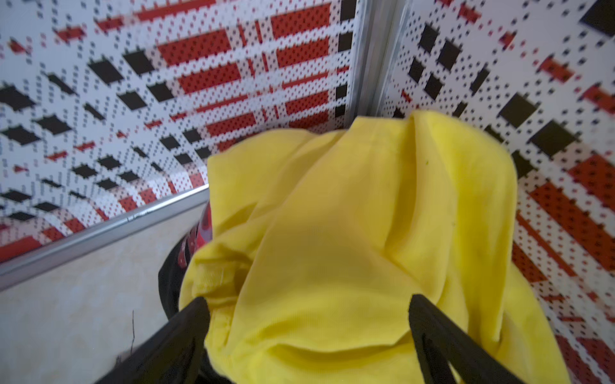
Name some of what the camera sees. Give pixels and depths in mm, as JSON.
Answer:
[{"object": "cloth", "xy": [169, 285], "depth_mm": 244}]

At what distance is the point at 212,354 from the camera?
0.497ft

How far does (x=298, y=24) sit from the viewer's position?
23.6cm

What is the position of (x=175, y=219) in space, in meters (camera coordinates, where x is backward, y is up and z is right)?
(-0.321, -0.044, -0.204)

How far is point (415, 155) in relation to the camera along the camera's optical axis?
0.177m

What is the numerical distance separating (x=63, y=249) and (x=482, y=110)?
1.799 feet

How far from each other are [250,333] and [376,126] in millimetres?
189

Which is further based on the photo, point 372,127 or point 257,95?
point 257,95

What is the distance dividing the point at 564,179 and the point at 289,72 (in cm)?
28.3

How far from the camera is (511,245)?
15.2cm

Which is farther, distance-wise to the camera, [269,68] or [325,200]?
[269,68]

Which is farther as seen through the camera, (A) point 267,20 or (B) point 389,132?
(A) point 267,20

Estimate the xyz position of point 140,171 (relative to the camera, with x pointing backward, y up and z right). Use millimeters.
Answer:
(-314, 23, -251)

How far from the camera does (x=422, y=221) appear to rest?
0.148 m

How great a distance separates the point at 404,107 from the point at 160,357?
1.065 ft

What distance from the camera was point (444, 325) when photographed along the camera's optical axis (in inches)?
2.85

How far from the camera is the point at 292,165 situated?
20.1 centimetres

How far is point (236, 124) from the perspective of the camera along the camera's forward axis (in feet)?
1.023
